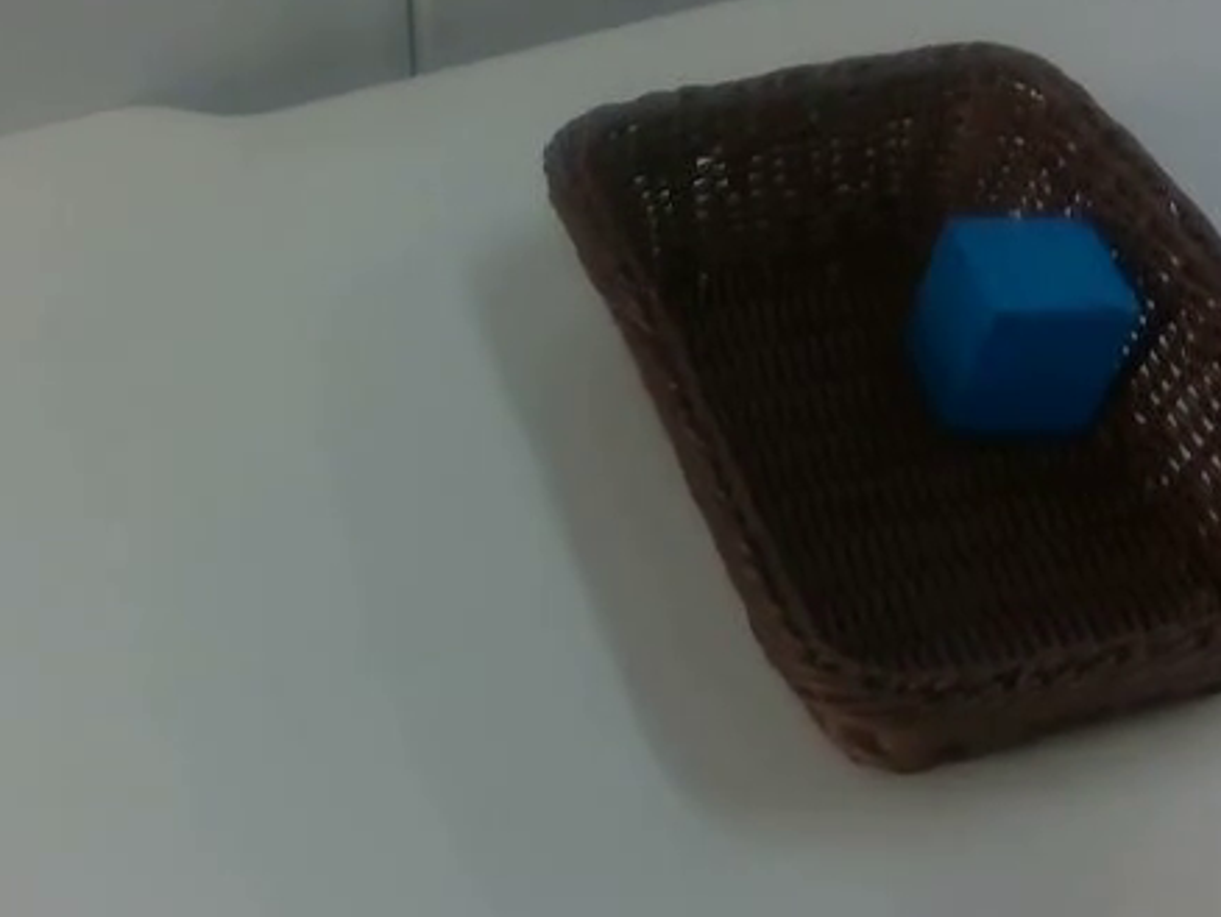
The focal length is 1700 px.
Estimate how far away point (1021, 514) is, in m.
0.551
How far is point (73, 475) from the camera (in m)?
0.588
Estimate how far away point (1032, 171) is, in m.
0.613
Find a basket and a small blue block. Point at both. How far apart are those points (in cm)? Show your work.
Basket: pixel (957, 597), depth ≈ 52.6 cm
Small blue block: pixel (1027, 316), depth ≈ 53.2 cm
Difference across the image ≈ 9.0 cm
Depth difference = 53.2 - 52.6 = 0.6 cm
Total distance = √(difference across the image² + depth difference²) = √(9.0² + 0.6²) = 9.0 cm
